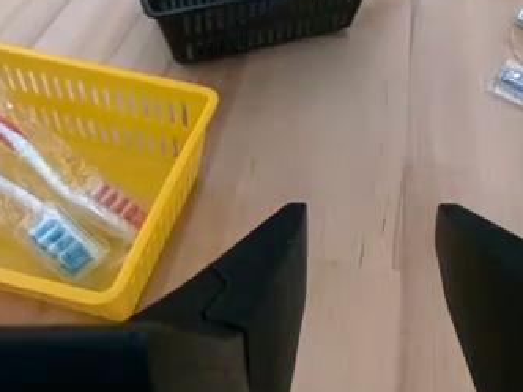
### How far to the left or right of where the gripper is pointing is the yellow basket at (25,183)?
Probably 15.2 cm to the left.

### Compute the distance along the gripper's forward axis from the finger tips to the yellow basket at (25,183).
Looks like 11.8 cm.

